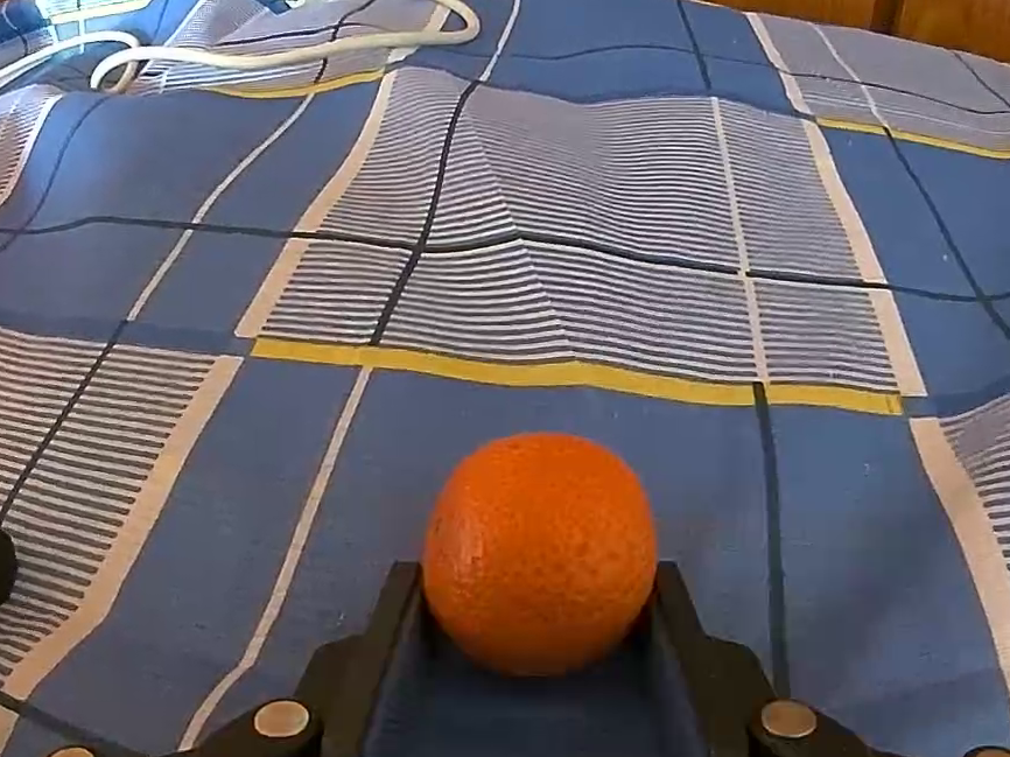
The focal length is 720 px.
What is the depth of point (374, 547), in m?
0.130
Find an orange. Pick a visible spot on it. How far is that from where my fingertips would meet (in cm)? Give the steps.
Where the fingertips would meet: at (536, 588), depth ≈ 12.9 cm
Orange: at (544, 533), depth ≈ 9.8 cm
Ahead = object depth − fingertip depth = 9.8 − 12.9 = -3.1 cm
Right of the fingertips ≈ 0.1 cm
Down from the fingertips ≈ -1.7 cm
Total distance = √(ahead² + right² + down²) = √((-3.1)² + 0.1² + (-1.7)²) = 3.5 cm
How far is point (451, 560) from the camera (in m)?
0.102
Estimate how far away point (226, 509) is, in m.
0.136
